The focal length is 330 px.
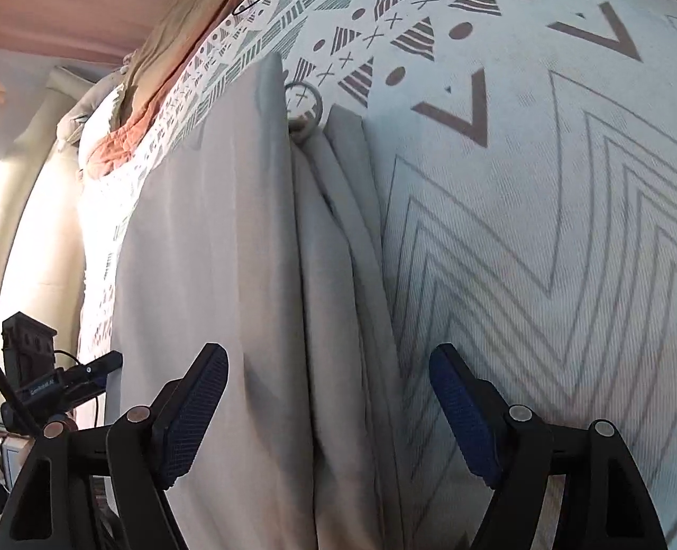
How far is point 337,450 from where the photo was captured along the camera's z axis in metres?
0.102

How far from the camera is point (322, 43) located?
0.251 m

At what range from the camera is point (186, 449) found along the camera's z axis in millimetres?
77

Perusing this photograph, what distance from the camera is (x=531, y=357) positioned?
3.92 inches

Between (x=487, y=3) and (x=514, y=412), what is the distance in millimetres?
215

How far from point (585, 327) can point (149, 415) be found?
0.444 feet

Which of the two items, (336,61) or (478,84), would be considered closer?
(478,84)

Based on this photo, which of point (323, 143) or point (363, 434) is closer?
point (363, 434)

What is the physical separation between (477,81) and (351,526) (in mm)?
200

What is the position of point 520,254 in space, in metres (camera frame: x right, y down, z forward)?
(0.067, -0.007, 0.110)

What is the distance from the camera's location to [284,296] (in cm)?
11.8

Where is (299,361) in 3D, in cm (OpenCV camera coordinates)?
(-1.3, 3.0, 11.4)

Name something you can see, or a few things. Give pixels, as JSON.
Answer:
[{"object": "metal eyelet ring", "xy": [303, 107]}]

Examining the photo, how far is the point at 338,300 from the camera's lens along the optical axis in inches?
4.61

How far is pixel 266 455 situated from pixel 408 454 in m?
0.055

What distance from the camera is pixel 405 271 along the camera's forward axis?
141 millimetres

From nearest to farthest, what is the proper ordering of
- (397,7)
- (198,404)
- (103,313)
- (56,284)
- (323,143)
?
(198,404)
(323,143)
(397,7)
(103,313)
(56,284)

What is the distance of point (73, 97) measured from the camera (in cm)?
117.0
